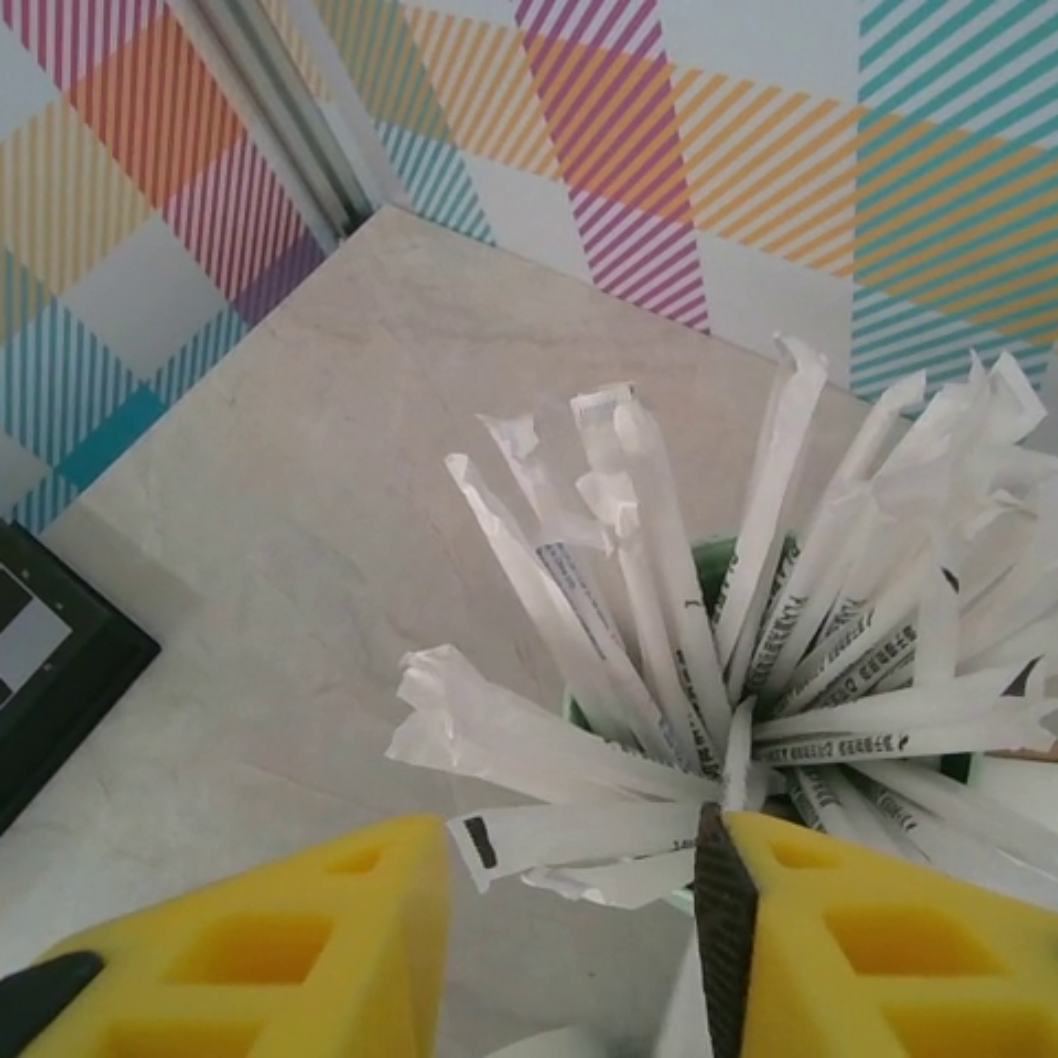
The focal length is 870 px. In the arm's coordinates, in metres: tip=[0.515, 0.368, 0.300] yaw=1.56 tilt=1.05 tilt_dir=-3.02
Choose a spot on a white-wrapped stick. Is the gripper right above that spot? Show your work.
White-wrapped stick: at (499, 843)
Where the gripper would land: (743, 1025)
Error right in the image ≈ -0.030 m
Error up in the image ≈ 0.020 m
Image right, in the arm's axes = (cos(yaw), sin(yaw)) = (cos(1.56), sin(1.56)) = (0.011, 1.000)
Image up, in the arm's axes = (-sin(yaw), cos(yaw)) = (-1.000, 0.011)
Move = error right × image right + error up × image up = -0.030 × (0.011, 1.000) + 0.020 × (-1.000, 0.011) = (-0.020, -0.030) m
New position = tip + move = (0.515, 0.368) + (-0.020, -0.030) = (0.495, 0.338) m
Length of the move = √((-0.020)² + (-0.030)²) = 0.036 m
Lined up (within 0.02 m)? 0.036 ≥ 0.02, so no
